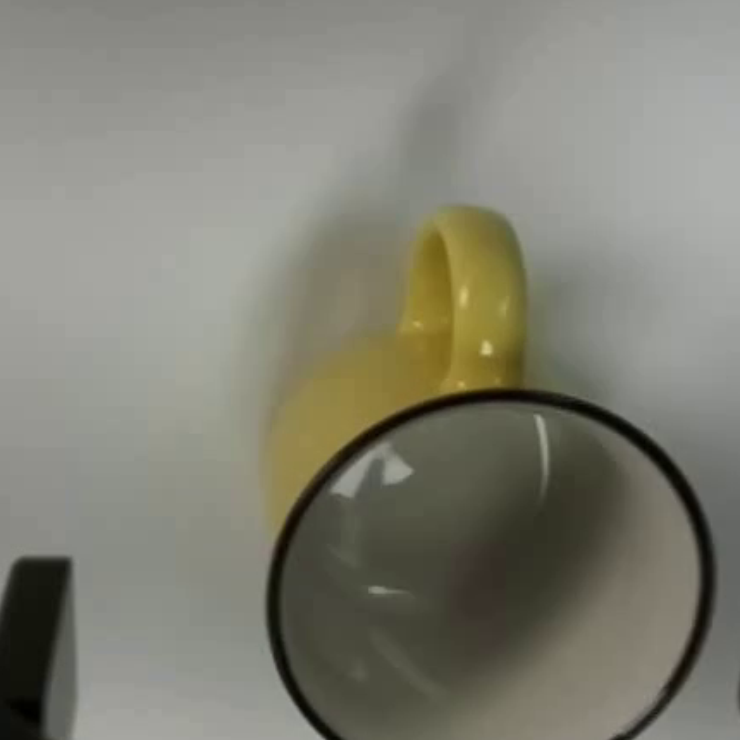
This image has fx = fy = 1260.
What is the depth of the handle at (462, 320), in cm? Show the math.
Physical span ≈ 4.0 cm
Endpoints: (462, 207), (462, 389)
Span in the image = 389 - 207 = 182 px
Distance = focal length * physical span / span in the image = 1260 * 4.0 / 182 = 27.7 cm
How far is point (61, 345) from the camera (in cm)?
33.8
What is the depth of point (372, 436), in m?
0.268
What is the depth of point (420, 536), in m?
0.351
